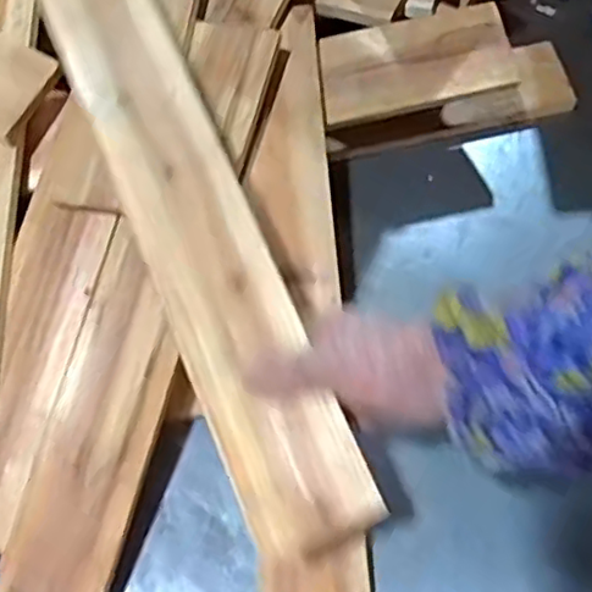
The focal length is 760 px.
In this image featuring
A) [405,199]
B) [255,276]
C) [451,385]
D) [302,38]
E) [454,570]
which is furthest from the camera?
[405,199]

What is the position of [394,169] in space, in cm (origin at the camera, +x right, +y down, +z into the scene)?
(9.5, -12.2, 72.8)

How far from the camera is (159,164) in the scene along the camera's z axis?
511 millimetres

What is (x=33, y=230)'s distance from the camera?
22.78 inches

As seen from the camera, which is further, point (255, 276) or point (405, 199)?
point (405, 199)

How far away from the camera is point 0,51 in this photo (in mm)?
588

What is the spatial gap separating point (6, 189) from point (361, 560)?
1.270 feet

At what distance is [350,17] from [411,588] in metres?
0.479

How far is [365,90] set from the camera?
63.7cm

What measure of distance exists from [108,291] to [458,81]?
1.135 feet

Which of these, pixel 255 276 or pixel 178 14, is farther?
pixel 178 14

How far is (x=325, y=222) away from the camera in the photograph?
1.962 ft

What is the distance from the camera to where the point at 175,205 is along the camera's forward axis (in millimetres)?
505

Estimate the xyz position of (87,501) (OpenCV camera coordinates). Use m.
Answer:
(-0.148, 0.145, 0.536)

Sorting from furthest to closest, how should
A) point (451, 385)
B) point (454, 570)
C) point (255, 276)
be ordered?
point (454, 570) > point (255, 276) > point (451, 385)

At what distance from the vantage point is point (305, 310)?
581mm

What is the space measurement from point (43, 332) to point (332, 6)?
0.382 meters

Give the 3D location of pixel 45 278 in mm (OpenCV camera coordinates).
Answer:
(-192, -13, 574)

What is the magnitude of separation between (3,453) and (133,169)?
0.232 meters

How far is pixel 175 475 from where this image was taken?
0.592 meters

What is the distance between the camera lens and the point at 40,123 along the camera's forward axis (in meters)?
0.637

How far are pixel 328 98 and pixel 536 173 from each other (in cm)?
21.4

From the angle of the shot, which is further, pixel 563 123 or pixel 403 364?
pixel 563 123
